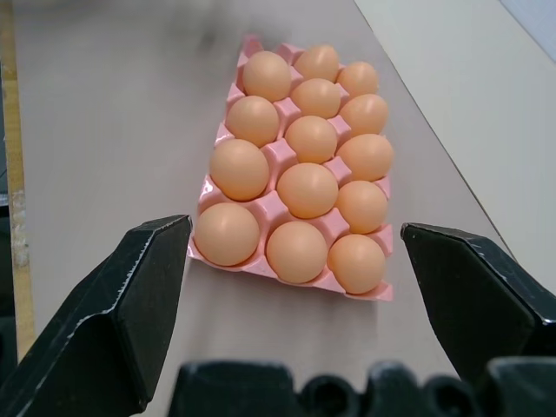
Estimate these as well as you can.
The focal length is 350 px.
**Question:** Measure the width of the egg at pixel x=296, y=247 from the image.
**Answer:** Around 3.6 cm.

